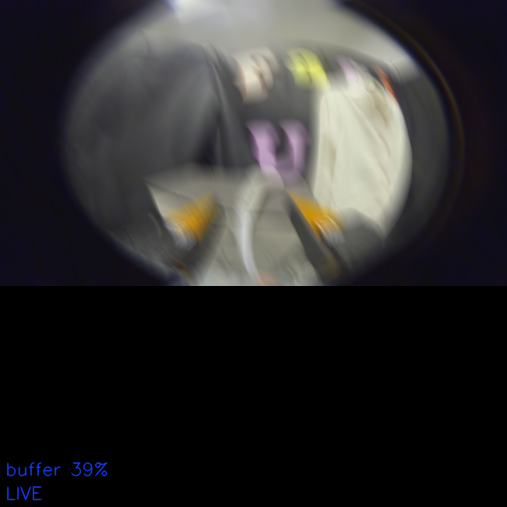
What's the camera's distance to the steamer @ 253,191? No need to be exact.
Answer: roughly 314 millimetres
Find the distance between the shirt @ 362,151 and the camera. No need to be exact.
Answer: roughly 259 millimetres
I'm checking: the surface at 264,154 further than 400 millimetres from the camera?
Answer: yes
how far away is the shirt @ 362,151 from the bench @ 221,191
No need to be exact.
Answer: roughly 436 millimetres
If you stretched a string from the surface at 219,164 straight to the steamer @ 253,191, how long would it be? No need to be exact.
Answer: roughly 443 millimetres
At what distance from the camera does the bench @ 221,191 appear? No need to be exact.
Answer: roughly 384 millimetres
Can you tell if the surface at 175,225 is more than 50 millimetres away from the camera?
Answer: yes
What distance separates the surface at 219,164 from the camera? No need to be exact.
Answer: roughly 708 millimetres
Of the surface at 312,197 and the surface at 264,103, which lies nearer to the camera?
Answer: the surface at 312,197
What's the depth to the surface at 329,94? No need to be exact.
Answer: roughly 292 millimetres
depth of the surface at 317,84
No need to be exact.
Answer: roughly 622 millimetres
